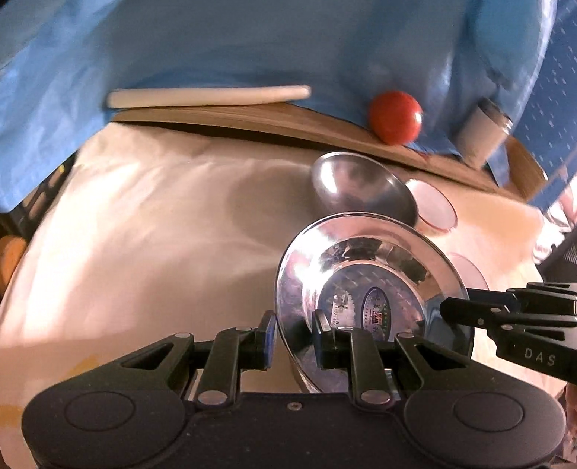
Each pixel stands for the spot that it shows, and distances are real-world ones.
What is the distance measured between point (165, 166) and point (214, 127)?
3.00 inches

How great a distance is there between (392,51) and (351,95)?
0.09 meters

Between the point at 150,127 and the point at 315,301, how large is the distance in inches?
10.66

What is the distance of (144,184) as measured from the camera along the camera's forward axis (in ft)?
0.92

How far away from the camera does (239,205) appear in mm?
293

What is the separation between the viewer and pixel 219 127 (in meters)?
0.32

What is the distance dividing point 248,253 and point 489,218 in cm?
40.9

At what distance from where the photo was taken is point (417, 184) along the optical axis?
35.5 centimetres

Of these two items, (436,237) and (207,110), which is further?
(436,237)

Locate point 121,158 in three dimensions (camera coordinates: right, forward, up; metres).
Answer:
(-0.201, 0.282, 0.093)

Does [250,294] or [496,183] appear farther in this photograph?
[496,183]

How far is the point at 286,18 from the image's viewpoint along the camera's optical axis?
0.811 feet

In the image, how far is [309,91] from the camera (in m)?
0.33

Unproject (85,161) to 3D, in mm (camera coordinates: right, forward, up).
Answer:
(-242, 258, 90)

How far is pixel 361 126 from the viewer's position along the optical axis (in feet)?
1.10

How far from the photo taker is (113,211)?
0.24 m

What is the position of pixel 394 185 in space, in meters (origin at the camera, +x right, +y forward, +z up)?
(0.125, 0.312, 0.059)

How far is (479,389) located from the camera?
0.05m

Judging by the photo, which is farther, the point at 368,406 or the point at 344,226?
the point at 344,226

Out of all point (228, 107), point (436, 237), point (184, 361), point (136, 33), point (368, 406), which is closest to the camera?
point (368, 406)

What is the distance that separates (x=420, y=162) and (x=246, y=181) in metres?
0.23

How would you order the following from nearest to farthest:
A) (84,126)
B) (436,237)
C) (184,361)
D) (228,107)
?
(184,361)
(84,126)
(228,107)
(436,237)

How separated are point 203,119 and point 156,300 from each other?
194mm
